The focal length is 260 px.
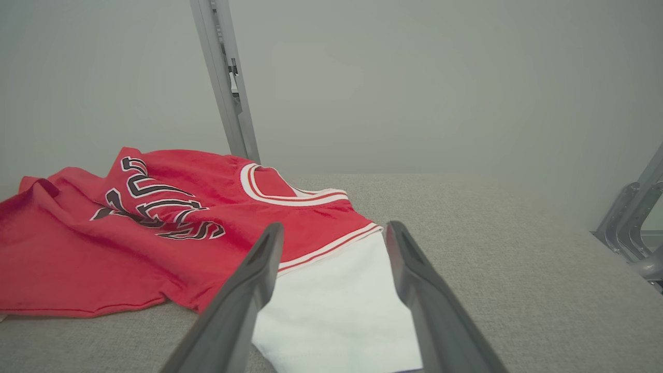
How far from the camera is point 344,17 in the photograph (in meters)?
0.496

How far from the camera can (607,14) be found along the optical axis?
44.4 centimetres

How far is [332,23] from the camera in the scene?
1.651ft

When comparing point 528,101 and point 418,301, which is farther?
point 528,101

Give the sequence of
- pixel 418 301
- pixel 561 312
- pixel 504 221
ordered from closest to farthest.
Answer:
pixel 418 301, pixel 561 312, pixel 504 221

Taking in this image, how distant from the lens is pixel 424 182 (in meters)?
0.361

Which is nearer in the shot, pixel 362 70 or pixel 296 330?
pixel 296 330

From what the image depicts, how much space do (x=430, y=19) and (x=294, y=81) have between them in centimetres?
29.7

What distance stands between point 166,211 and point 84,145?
2.321 feet

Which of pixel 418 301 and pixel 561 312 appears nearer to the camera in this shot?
pixel 418 301

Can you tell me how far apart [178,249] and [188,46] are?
1.665ft

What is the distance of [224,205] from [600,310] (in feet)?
1.042

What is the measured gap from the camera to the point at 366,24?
49.9 cm

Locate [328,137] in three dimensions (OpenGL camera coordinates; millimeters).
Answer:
(-5, 121, -629)

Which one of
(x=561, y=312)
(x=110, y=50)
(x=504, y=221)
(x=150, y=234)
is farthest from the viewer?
(x=110, y=50)

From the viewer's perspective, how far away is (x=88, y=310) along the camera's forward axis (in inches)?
6.95

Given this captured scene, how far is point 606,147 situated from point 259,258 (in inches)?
33.21

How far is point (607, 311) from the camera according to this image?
176 mm

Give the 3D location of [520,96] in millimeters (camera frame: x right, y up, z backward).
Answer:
(409, 194, -540)

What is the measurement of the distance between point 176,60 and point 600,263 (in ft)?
2.464

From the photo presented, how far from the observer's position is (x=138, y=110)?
61.4cm

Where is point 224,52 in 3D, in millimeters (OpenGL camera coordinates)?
(-233, 293, -552)

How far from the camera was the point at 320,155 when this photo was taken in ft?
2.158
